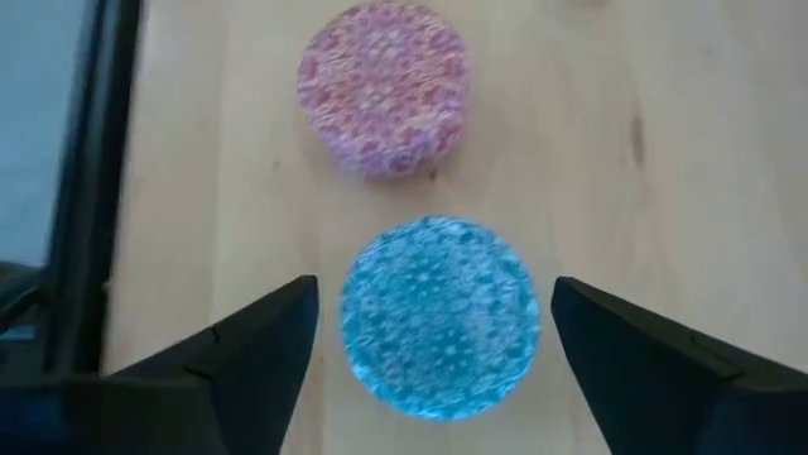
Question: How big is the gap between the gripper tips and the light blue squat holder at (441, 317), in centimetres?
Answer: about 0.6 centimetres

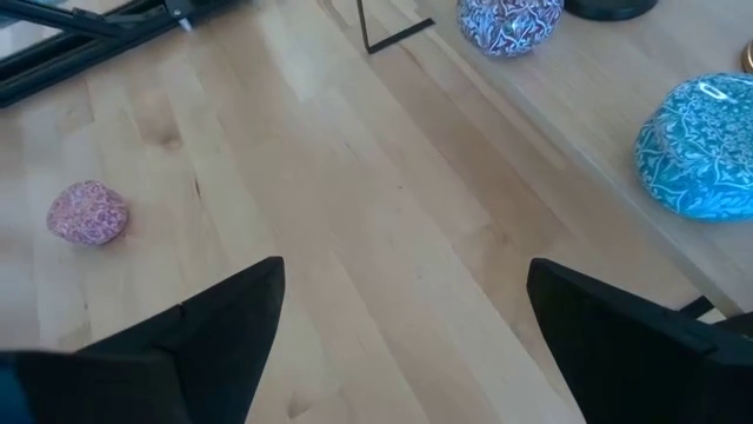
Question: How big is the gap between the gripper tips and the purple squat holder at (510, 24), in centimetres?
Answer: about 17.4 centimetres

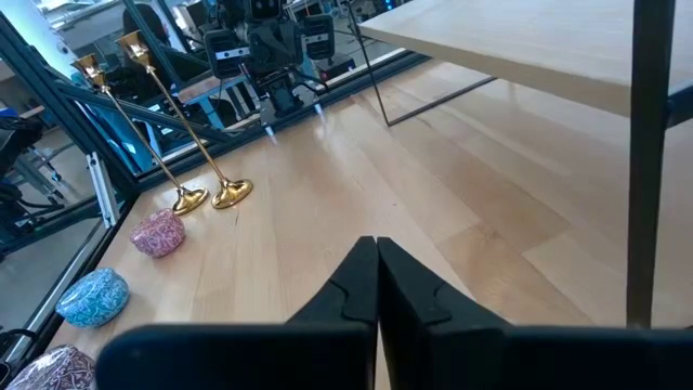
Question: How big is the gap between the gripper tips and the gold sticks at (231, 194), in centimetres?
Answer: about 44.7 centimetres

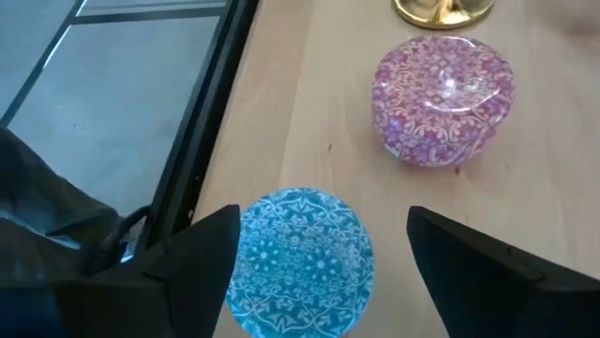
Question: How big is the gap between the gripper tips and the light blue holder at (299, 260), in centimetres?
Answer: about 1.9 centimetres

